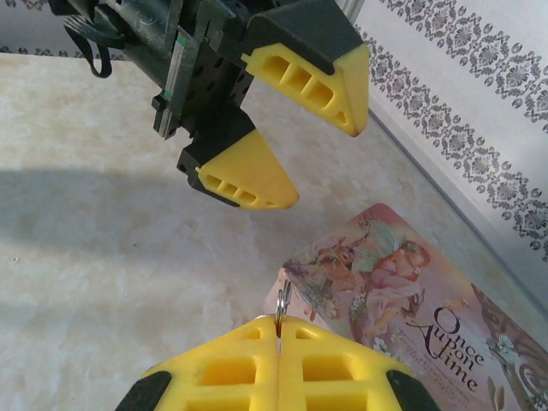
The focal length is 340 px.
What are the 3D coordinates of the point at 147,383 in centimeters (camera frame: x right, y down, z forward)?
(-2.3, 3.1, 6.0)

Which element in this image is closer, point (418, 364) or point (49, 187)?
point (418, 364)

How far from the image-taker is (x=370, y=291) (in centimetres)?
31.3

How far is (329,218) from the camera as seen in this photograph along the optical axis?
0.482 m

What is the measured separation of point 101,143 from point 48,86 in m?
0.140

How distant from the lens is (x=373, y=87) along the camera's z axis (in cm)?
74.9

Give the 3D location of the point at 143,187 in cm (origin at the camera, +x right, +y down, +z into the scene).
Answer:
(-16.3, -2.7, 41.9)

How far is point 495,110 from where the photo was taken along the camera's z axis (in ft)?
1.785

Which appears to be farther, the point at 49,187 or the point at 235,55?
the point at 49,187

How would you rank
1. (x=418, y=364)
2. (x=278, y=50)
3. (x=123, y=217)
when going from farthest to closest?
(x=123, y=217) > (x=418, y=364) > (x=278, y=50)

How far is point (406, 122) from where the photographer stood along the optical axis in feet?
2.260

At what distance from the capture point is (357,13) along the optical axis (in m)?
0.755

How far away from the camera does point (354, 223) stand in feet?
1.193

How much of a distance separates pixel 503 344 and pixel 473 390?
7.0 cm

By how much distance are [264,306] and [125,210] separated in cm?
19.4

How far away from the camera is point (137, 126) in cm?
48.7

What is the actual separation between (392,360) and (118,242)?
349mm

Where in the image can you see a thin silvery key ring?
[282, 301]
